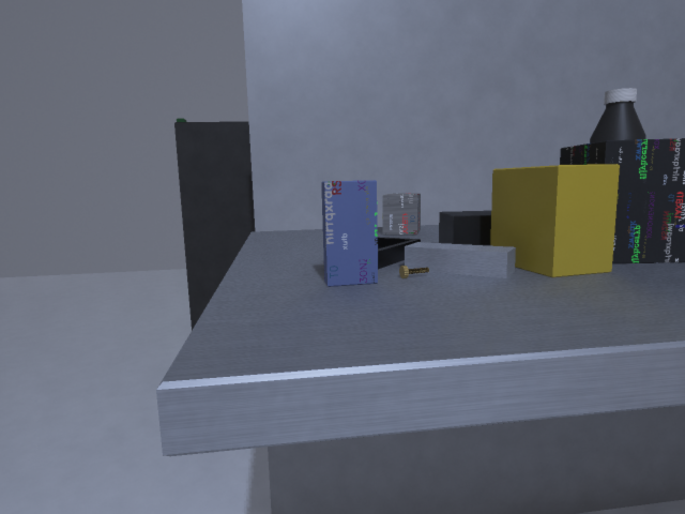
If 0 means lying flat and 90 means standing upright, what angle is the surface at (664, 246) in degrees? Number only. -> 90
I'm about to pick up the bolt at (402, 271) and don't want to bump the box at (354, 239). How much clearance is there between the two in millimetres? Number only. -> 21
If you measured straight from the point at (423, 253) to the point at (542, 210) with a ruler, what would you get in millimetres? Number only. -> 91
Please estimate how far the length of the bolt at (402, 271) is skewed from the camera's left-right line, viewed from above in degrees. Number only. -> 17
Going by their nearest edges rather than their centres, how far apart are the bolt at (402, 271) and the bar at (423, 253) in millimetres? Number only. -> 15
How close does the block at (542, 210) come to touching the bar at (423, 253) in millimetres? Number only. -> 9
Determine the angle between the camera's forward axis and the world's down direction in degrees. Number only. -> 81
